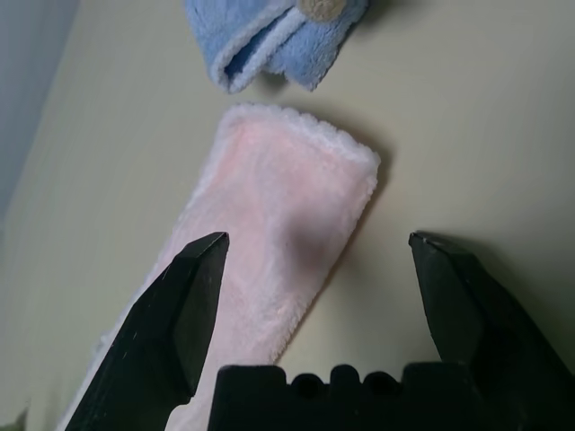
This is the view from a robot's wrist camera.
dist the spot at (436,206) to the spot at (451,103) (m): 0.04
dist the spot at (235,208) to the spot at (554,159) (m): 0.14
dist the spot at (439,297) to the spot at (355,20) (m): 0.13
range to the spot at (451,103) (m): 0.13
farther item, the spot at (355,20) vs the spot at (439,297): spot at (355,20)
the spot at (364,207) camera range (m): 0.15
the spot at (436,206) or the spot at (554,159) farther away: spot at (436,206)
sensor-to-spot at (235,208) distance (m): 0.20
